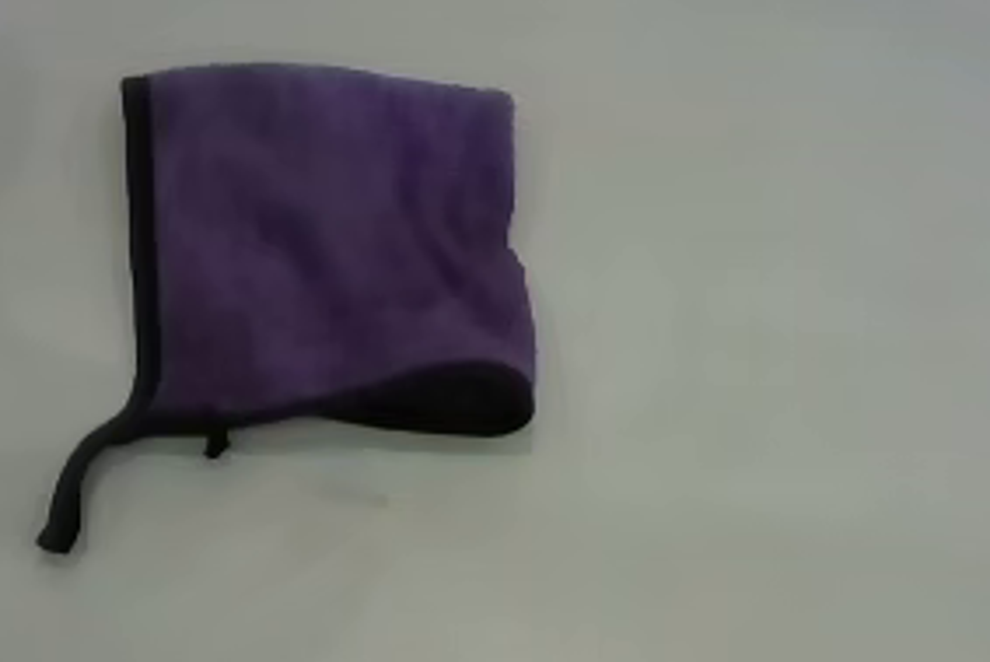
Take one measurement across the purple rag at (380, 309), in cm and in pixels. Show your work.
True span ~ 10.7 cm
Edge pixels: (134, 309), (529, 309)
Apparent span = 529 - 134 = 395 px
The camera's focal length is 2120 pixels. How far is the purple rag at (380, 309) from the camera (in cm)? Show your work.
Depth = focal length * true span / apparent span = 2120 * 10.7 / 395 = 57.4 cm
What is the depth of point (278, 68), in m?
0.603
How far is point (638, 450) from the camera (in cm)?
56.6
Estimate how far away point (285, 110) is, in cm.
59.4
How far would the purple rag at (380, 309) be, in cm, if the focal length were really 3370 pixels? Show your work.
Depth = focal length * true span / apparent span = 3370 * 10.7 / 395 = 91.3 cm
